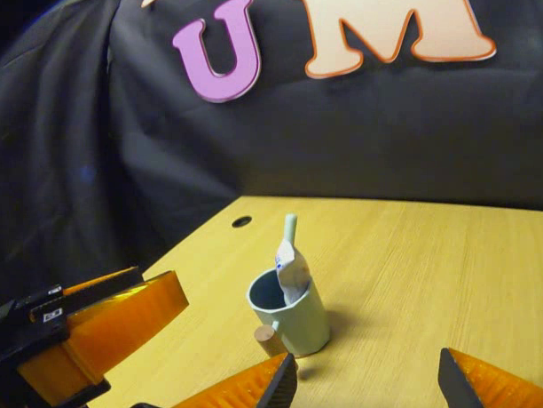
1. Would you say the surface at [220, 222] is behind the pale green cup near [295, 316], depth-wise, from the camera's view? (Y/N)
Y
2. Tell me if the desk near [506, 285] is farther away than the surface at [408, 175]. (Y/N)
N
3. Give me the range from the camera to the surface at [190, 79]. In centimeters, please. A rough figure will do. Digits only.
60
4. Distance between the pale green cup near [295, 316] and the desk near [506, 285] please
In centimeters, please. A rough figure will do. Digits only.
30
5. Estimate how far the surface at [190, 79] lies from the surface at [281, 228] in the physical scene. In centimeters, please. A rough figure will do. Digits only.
47
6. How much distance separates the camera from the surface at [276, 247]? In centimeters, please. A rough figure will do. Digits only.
60
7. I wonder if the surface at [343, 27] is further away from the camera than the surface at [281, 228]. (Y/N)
N
